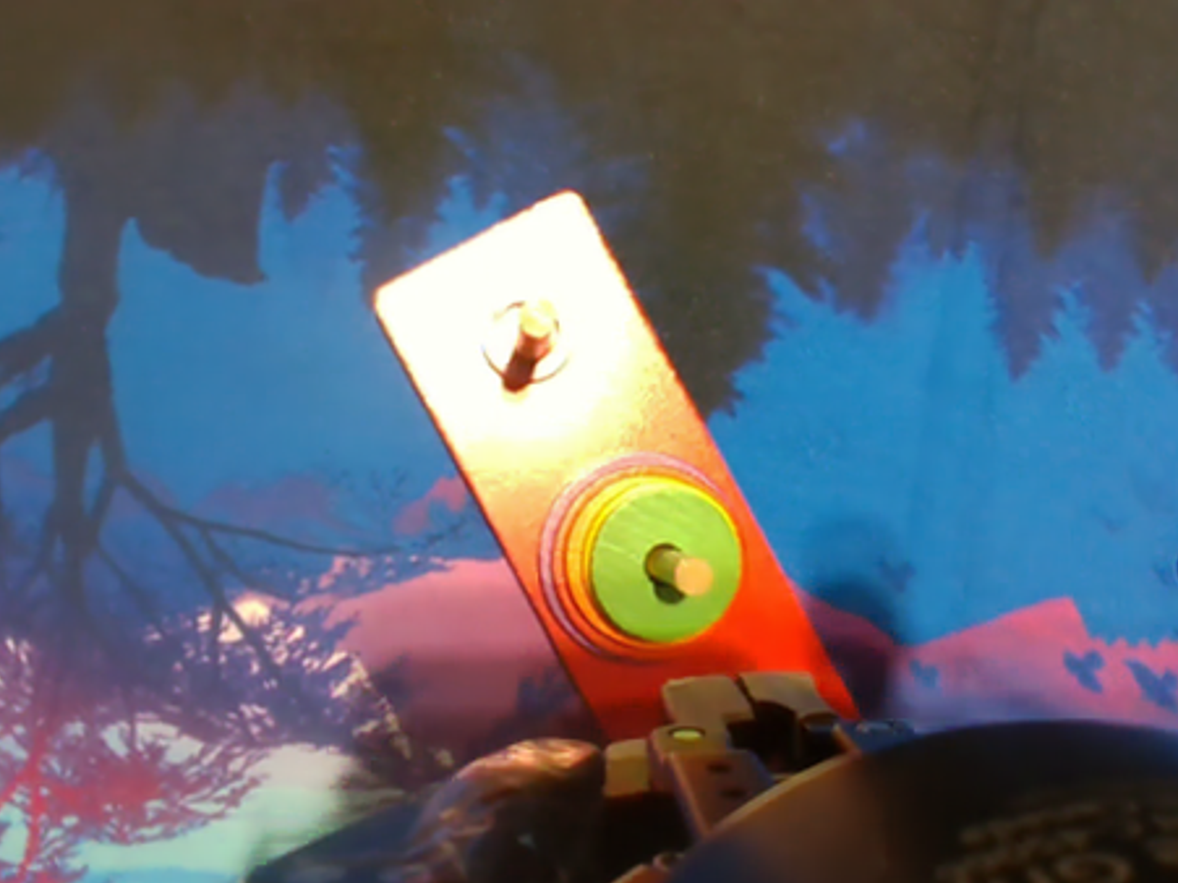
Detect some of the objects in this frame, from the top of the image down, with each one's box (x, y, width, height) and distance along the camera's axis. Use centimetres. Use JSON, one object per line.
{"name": "red board with pegs", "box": [376, 193, 478, 546], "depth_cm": 26.1}
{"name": "green wooden ring", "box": [590, 478, 152, 167], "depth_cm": 26.2}

